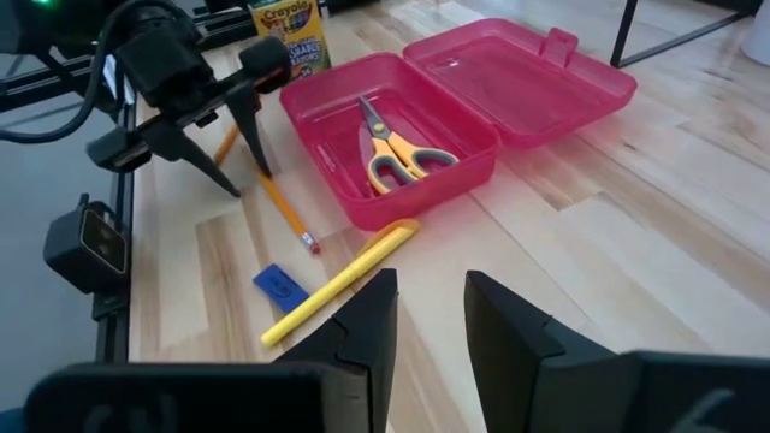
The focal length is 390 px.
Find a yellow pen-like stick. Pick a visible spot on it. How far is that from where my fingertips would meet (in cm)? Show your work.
Where the fingertips would meet: at (428, 285), depth ≈ 10.9 cm
Yellow pen-like stick: at (394, 238), depth ≈ 28.7 cm
Forward = object depth - fingertip depth = 28.7 - 10.9 = 17.8 cm
Right of the fingertips ≈ -0.8 cm
Down from the fingertips ≈ -0.4 cm
Distance = √(forward² + right² + down²) = √(17.8² + (-0.8)² + (-0.4)²) = 17.8 cm
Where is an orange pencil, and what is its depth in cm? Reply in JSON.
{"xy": [225, 146], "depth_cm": 42.5}
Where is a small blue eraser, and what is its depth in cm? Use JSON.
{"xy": [273, 282], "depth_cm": 28.0}
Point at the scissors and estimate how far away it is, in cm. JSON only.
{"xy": [400, 155], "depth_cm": 35.0}
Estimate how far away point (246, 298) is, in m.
0.28
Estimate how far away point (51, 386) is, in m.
0.04
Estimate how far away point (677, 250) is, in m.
0.26
